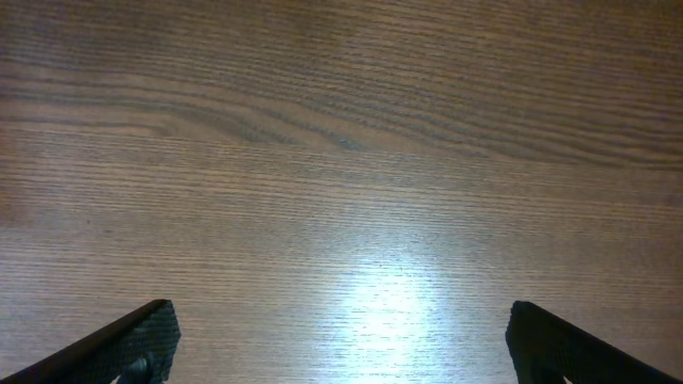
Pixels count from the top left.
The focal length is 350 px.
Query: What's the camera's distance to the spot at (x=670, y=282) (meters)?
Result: 0.24 m
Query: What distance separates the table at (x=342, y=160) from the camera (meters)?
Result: 0.19 m
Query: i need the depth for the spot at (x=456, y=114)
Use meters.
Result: 0.19 m
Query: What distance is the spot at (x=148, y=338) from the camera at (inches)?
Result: 3 in
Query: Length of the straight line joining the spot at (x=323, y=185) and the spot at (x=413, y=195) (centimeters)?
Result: 5 cm
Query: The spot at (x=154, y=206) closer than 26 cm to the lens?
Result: yes
